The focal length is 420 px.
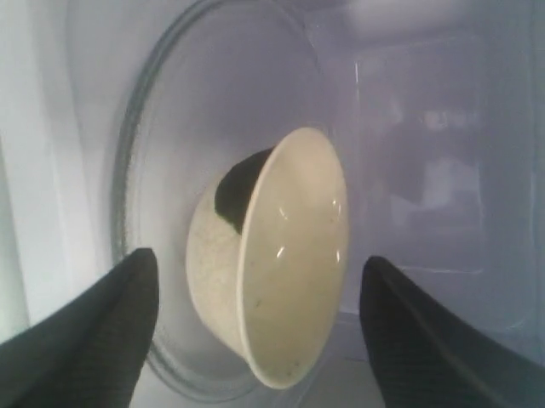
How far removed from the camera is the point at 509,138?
1.100ft

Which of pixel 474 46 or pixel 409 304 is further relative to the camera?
pixel 474 46

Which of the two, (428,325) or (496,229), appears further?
(496,229)

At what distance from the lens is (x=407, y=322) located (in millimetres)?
99

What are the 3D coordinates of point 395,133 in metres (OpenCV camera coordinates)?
(0.112, -0.047, 0.379)

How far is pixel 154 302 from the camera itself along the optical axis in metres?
0.115

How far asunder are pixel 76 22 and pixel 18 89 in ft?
0.128

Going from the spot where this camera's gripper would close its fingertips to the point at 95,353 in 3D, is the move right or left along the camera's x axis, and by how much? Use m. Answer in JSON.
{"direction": "left", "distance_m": 0.032}

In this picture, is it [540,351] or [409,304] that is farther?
[540,351]

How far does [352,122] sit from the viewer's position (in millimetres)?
389

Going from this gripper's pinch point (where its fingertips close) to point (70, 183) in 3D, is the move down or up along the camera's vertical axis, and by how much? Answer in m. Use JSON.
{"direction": "up", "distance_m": 0.033}

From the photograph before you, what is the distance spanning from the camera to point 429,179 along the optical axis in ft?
1.227

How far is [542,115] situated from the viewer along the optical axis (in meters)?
0.317

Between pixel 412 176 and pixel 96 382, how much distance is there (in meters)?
0.344

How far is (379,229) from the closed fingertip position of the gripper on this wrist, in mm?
300

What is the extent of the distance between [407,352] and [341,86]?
31.3 cm

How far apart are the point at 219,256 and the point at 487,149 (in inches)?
10.55

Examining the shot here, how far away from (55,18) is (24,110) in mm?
38

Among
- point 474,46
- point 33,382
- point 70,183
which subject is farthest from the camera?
point 474,46

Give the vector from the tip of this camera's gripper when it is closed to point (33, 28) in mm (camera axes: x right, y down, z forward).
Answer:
(-84, -88, 30)

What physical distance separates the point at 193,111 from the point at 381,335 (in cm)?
16.0

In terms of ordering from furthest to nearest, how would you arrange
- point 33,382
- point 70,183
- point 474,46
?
point 474,46, point 70,183, point 33,382

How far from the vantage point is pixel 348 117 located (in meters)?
0.389

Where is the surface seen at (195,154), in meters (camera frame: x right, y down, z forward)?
(-0.042, -0.018, 0.234)

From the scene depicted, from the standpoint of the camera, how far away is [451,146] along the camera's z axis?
360 mm

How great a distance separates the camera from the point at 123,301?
9.3 centimetres

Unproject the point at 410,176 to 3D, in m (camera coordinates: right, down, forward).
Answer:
(0.126, -0.009, 0.382)
